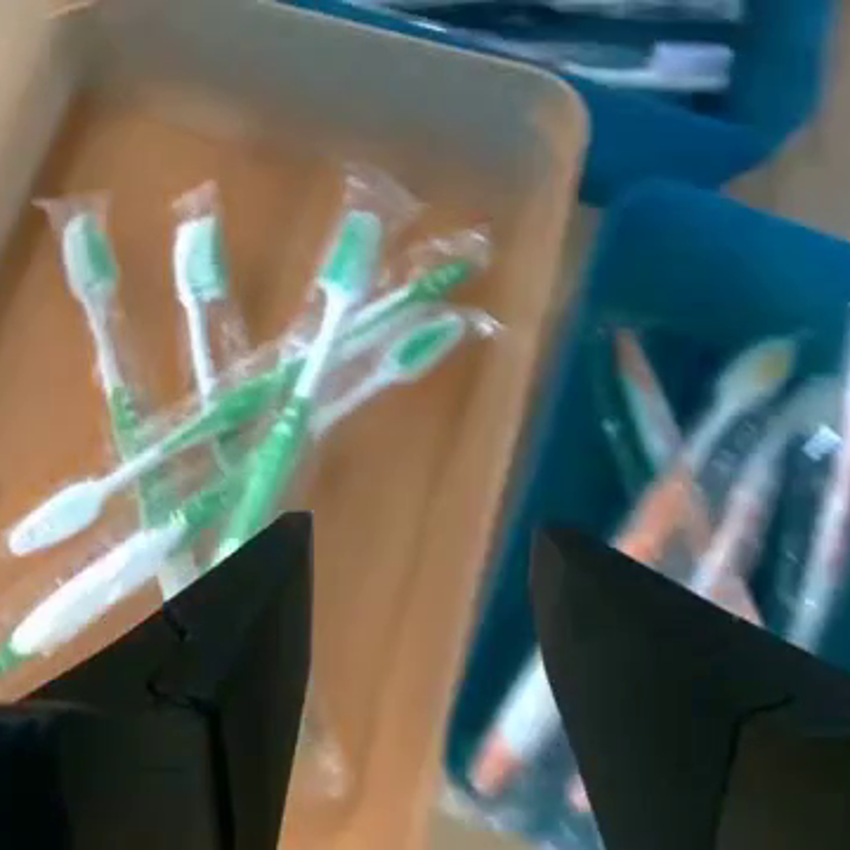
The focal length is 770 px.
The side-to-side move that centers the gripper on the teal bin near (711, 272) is 105 mm to the right.
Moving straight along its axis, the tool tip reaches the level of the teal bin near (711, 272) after 153 mm.
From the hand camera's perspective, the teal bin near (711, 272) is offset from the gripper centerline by 20 mm up.
